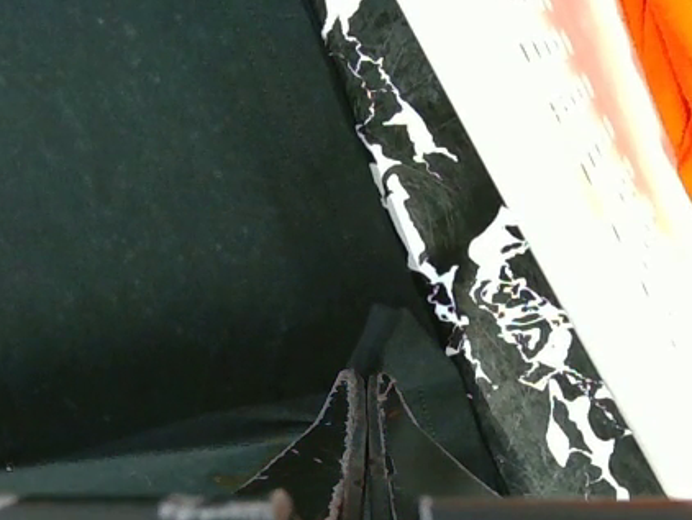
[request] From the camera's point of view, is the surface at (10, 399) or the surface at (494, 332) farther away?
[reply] Depth comparison of the surface at (494, 332) and the surface at (10, 399): the farther is the surface at (10, 399).
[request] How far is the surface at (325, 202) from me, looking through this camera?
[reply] The depth of the surface at (325, 202) is 199 mm.
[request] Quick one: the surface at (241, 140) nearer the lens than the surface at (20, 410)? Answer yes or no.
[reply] Yes.
